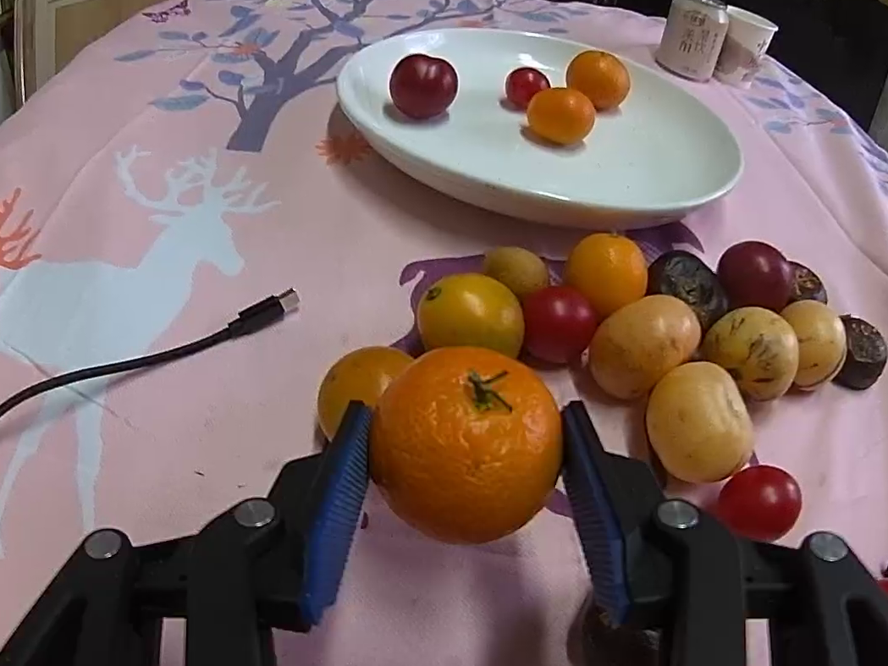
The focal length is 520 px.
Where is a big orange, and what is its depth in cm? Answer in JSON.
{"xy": [468, 443], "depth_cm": 9.9}
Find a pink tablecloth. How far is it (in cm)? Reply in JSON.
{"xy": [134, 374], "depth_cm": 16.6}
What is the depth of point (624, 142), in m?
0.329
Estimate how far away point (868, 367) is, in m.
0.196
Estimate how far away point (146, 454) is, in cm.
14.6
